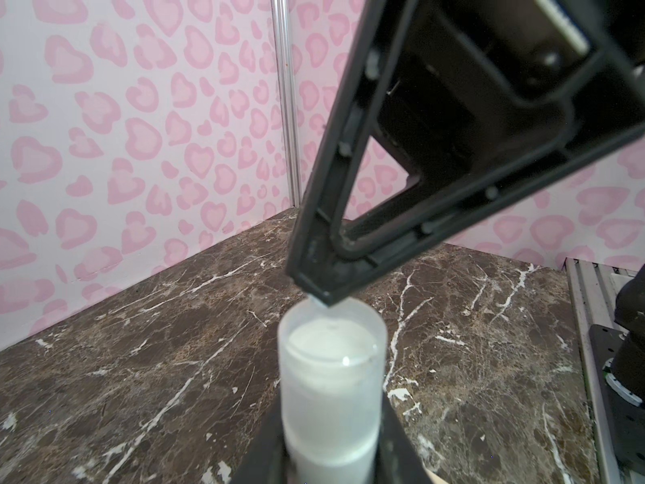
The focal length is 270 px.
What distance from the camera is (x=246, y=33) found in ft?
2.208

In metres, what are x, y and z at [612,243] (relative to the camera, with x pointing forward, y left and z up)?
(0.509, -0.561, -0.003)

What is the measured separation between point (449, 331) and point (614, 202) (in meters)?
0.413

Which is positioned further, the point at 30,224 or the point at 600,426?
the point at 30,224

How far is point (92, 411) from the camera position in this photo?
32.4cm

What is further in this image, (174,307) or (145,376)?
(174,307)

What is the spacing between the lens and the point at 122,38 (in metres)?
0.488

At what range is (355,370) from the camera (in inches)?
2.22

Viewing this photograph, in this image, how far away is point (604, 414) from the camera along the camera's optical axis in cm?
28.6

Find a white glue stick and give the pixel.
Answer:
(331, 377)

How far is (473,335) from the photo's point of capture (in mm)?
391

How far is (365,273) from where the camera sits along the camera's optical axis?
2.70 inches

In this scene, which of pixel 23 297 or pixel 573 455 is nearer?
pixel 573 455

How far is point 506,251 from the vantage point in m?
0.619

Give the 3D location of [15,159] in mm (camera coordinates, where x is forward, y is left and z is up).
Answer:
(416, 460, 116)

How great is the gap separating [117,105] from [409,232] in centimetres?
62.9

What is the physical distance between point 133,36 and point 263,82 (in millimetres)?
307

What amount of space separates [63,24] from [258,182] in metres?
0.450
